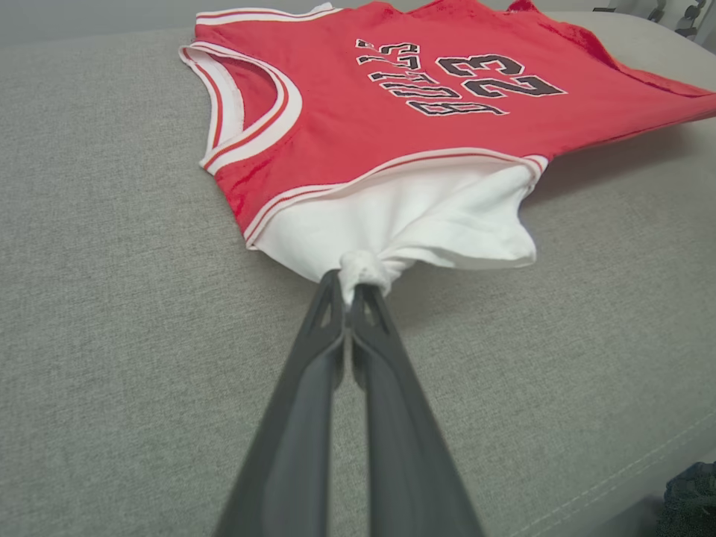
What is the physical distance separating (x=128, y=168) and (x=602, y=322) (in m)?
0.30

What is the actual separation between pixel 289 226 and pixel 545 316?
0.15 metres

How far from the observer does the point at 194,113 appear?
24.9 cm

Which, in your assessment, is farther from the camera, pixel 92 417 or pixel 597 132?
pixel 597 132

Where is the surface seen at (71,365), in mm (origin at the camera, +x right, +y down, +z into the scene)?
(-129, 44, 154)

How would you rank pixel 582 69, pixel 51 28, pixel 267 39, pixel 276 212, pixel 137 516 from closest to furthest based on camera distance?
pixel 137 516 < pixel 276 212 < pixel 267 39 < pixel 582 69 < pixel 51 28

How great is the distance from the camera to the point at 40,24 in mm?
446

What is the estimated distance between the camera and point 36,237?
18.1 centimetres

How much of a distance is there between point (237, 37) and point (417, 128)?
7.02 inches

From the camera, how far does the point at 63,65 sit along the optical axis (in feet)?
0.88

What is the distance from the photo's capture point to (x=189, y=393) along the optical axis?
0.16 meters

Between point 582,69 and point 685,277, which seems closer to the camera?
point 685,277

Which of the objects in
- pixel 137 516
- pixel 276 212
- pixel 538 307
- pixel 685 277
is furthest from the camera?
pixel 685 277

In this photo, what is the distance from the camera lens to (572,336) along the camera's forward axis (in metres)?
0.21

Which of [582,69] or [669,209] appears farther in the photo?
[582,69]

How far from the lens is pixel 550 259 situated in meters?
0.23

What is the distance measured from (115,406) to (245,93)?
0.22 m

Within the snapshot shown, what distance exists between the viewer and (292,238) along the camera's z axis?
17.1 cm

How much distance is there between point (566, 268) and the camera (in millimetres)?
229

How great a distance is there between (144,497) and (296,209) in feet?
0.45

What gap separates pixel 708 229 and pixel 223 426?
351mm

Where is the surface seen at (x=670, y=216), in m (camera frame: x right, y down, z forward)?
(0.227, -0.038, 0.272)

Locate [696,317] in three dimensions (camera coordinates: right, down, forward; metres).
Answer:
(0.209, 0.030, 0.232)
